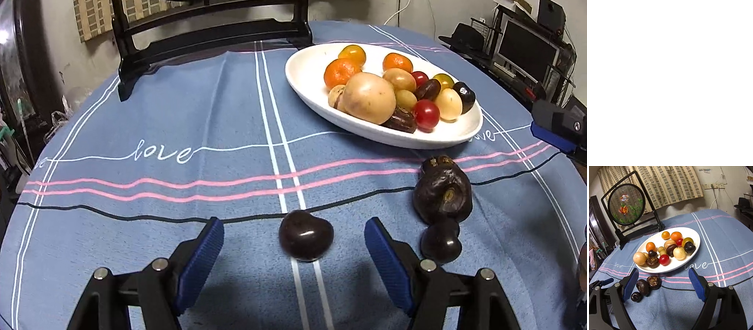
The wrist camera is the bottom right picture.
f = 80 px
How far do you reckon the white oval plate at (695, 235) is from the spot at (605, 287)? ~0.449 m
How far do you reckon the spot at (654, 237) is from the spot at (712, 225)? ~0.288 m
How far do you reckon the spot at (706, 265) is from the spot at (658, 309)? ~0.162 m
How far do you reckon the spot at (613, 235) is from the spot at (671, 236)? ~1.666 m
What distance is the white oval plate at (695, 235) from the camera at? ~0.273 m
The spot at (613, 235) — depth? ~1.351 m
